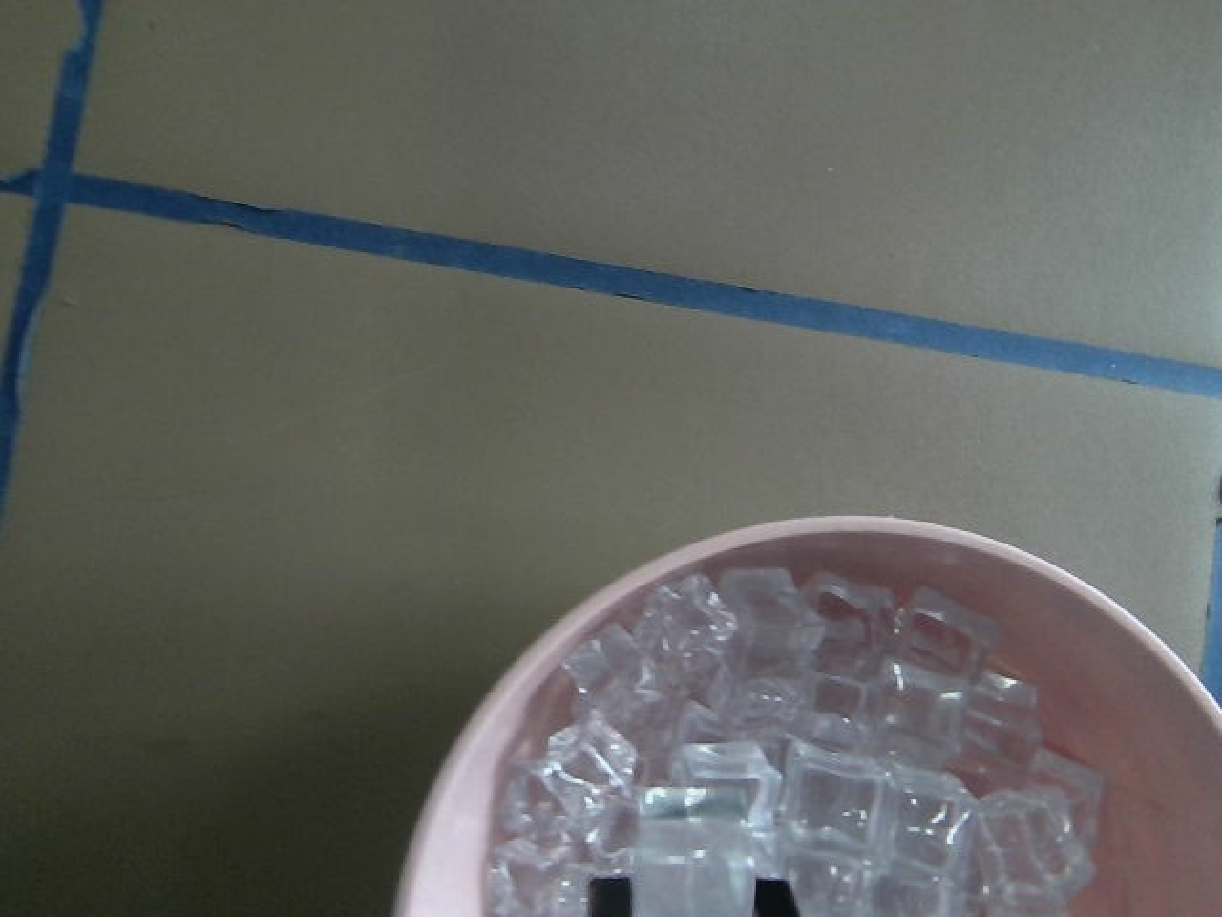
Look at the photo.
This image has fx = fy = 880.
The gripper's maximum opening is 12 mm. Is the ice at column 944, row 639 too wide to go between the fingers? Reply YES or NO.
YES

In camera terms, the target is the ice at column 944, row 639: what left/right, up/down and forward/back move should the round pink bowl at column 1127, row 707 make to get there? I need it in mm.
left: 38 mm, then up: 13 mm, then forward: 20 mm

